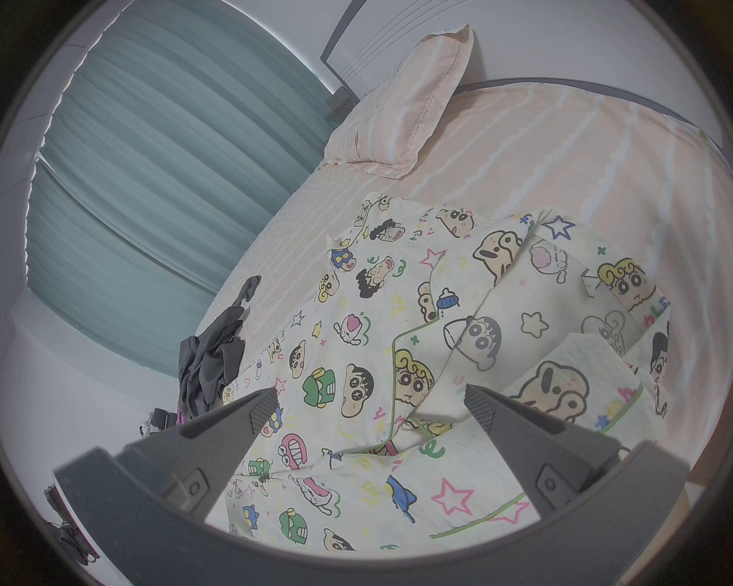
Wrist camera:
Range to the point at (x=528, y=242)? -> It's about 14.9 cm away.
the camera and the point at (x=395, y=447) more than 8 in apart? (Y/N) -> N.
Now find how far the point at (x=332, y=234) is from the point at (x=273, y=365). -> Estimated: 27.6 cm.
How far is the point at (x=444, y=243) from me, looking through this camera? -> It's roughly 20.0 cm from the lens.
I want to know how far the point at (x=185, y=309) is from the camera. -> 141.5 cm from the camera.
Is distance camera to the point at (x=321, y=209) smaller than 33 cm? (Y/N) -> N.
